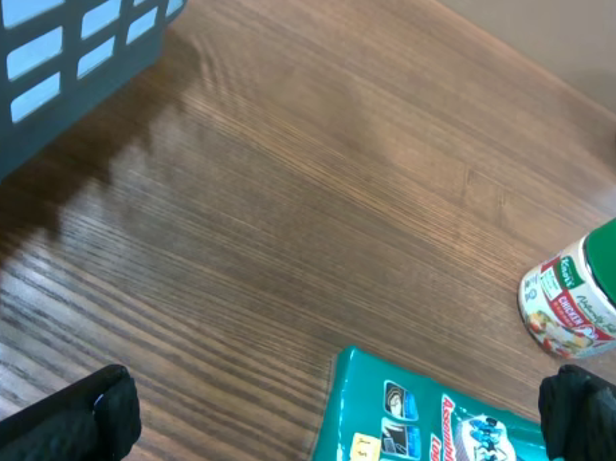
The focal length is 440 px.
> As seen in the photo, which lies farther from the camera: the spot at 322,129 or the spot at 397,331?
the spot at 322,129
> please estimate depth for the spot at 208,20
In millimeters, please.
332 mm
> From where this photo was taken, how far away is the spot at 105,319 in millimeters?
195 mm
